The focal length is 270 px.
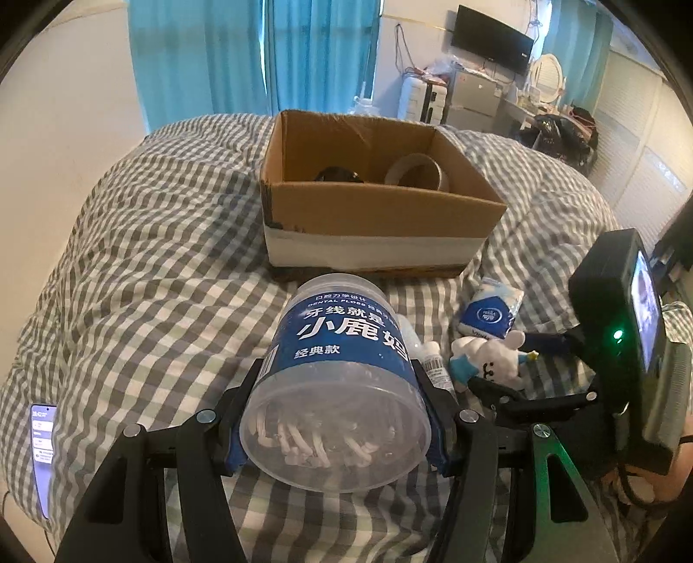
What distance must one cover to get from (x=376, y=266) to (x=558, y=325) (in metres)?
0.19

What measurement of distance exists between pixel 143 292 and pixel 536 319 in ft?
1.16

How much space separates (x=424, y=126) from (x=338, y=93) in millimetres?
2160

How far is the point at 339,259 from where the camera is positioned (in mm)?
229

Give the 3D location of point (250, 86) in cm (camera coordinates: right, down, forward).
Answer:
(-63.5, -157.5, 145.9)

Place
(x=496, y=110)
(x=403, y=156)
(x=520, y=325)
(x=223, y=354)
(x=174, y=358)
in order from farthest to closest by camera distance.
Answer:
1. (x=496, y=110)
2. (x=403, y=156)
3. (x=520, y=325)
4. (x=223, y=354)
5. (x=174, y=358)

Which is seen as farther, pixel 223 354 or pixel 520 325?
pixel 520 325

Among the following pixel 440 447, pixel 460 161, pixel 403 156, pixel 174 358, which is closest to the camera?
pixel 440 447

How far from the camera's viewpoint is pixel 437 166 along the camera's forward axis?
0.28 m

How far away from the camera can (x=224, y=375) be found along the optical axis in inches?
5.79

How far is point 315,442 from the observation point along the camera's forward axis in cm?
6.9

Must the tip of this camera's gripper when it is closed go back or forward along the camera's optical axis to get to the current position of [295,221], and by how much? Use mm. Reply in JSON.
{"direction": "forward", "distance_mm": 59}

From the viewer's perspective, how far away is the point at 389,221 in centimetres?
20.0

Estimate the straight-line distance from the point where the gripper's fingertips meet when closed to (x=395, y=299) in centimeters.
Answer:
15.1

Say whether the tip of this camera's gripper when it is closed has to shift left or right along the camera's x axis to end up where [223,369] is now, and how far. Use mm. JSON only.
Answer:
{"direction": "left", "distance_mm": 69}

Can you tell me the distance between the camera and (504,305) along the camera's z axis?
0.751ft

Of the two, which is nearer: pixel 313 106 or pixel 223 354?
pixel 223 354

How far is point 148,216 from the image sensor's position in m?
0.22

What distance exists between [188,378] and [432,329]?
21.5 cm

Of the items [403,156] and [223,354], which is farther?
[403,156]

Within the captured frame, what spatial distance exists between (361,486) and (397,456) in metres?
0.02

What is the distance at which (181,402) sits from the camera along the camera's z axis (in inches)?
4.76

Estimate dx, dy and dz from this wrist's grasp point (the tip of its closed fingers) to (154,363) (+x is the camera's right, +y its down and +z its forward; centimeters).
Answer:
(-10.9, 0.5, 0.0)

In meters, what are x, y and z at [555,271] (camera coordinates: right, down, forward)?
(0.249, -0.029, 0.225)

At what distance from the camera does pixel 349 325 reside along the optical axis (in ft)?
0.28

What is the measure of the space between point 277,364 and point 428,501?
6.19 inches

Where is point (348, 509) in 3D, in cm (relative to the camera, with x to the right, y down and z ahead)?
(0.7, 11.7, 11.3)
